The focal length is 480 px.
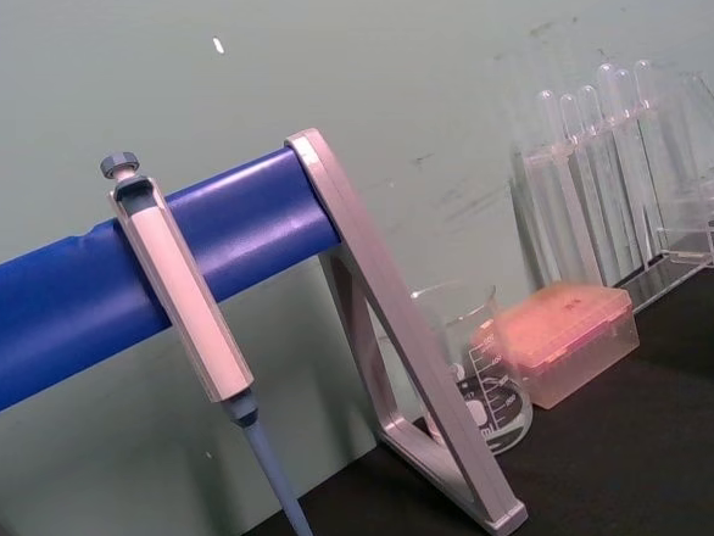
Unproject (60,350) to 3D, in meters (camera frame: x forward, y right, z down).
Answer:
(0.243, -0.153, 0.042)

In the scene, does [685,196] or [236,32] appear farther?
[685,196]

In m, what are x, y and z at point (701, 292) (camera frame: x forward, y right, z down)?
(0.565, 0.404, 0.029)

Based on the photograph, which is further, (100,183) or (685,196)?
(685,196)

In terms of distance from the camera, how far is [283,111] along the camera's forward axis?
47.4cm

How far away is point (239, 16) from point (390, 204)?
23.7cm

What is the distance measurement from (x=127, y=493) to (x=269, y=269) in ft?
0.99

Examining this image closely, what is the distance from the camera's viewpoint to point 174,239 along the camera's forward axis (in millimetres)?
246

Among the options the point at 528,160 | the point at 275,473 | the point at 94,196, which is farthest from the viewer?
the point at 528,160

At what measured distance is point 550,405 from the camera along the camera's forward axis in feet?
1.57

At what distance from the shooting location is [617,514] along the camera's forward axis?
0.35 meters

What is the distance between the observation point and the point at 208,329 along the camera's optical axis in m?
0.24

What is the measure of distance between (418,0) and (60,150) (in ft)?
1.28

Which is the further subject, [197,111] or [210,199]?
[197,111]

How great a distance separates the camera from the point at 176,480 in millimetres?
455

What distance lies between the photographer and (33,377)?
0.785 ft

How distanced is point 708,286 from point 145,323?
615 millimetres

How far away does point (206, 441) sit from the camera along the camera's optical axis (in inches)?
18.28

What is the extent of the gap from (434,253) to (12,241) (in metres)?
0.41

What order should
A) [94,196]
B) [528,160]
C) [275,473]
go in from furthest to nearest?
[528,160], [94,196], [275,473]

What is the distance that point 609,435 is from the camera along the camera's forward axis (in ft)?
1.38

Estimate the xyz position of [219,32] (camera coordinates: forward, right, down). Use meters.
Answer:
(0.446, -0.129, -0.222)

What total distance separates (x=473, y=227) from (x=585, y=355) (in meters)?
0.18
